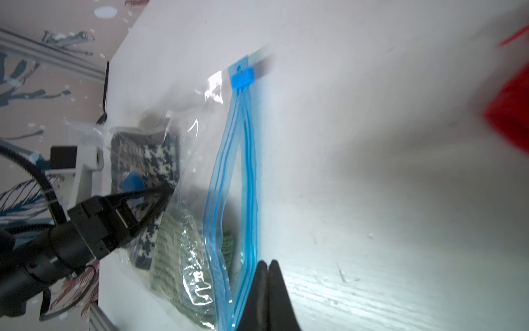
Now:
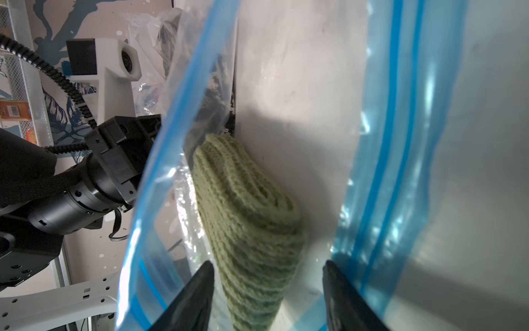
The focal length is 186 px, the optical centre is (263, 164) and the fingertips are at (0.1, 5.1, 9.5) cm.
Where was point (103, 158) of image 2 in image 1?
[81, 225]
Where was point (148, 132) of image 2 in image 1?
[113, 205]
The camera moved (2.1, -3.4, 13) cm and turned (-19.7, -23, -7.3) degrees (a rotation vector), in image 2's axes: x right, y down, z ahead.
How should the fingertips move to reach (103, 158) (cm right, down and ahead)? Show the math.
Same point in image 1: (81, 225)
Lens distortion: small
With the camera's turn undone = (81, 225) rotated by (19.7, 23, 7.3) degrees = (192, 139)
Disparity in x = 192 − 103 = 89 px
Pixels from centre = 192 − 263 = -71 px
Depth = (focal length × move right − pixels from centre × move ahead) / disparity = (186 × 2.1 − (-71) × 13) / 89 = (390.6 − (-923)) / 89 = 1313.6 / 89 = 14.8 cm
Right of the camera ≈ -12.9 cm
Down from the camera ≈ -0.4 cm
From the fingertips = (right, down, depth) − fingertips = (-12.9, -0.4, 14.8) − (0.1, 5.1, 9.5) = (-13.0, -5.5, 5.3) cm
Between the fingers? no
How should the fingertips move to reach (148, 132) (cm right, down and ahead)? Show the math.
Same point in image 1: (113, 205)
Lens distortion: small
With the camera's turn undone = (113, 205) rotated by (19.7, 23, 7.3) degrees = (211, 127)
Disparity in x = 211 − 148 = 63 px
Pixels from centre = 211 − 263 = -52 px
Depth = (focal length × move right − pixels from centre × move ahead) / disparity = (186 × 2.1 − (-52) × 13) / 63 = (390.6 − (-676)) / 63 = 1066.6 / 63 = 16.9 cm
Right of the camera ≈ -10.5 cm
Down from the camera ≈ -2.7 cm
From the fingertips = (right, down, depth) − fingertips = (-10.5, -2.7, 16.9) − (0.1, 5.1, 9.5) = (-10.6, -7.8, 7.4) cm
Between the fingers? no
